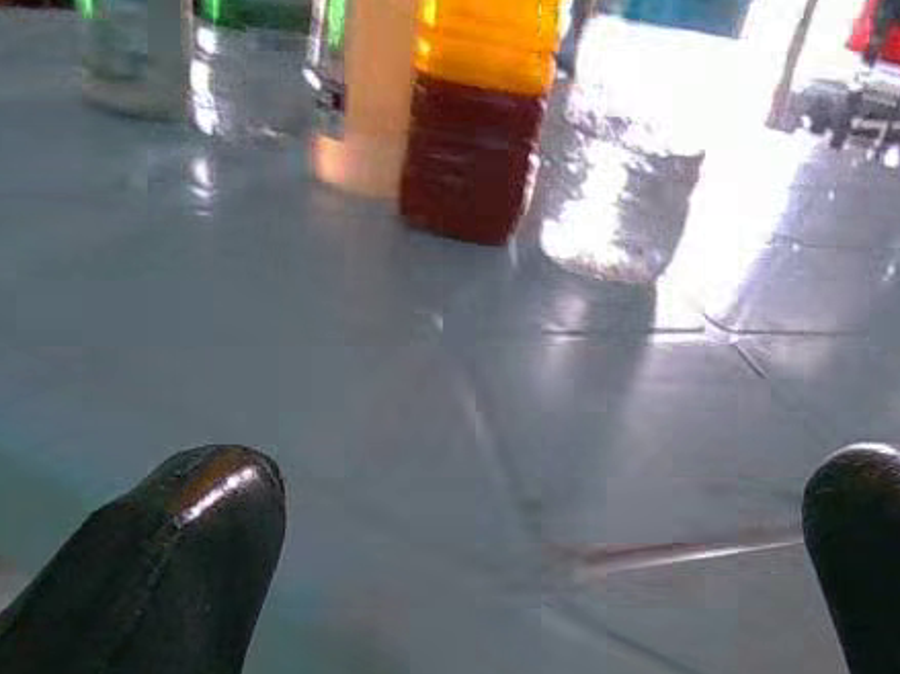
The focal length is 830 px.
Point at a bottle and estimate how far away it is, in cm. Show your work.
Pixel: (486, 9)
Edge pixels: (414, 84), (544, 101)
Span in pixels = √((544 - 414)² + (101 - 84)²) = 131 px
Real span ≈ 5.1 cm
Depth = focal length · real span / span in pixels = 830 · 5.1 / 131 = 32.3 cm
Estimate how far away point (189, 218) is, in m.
0.30
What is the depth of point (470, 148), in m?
0.33
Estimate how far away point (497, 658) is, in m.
0.15
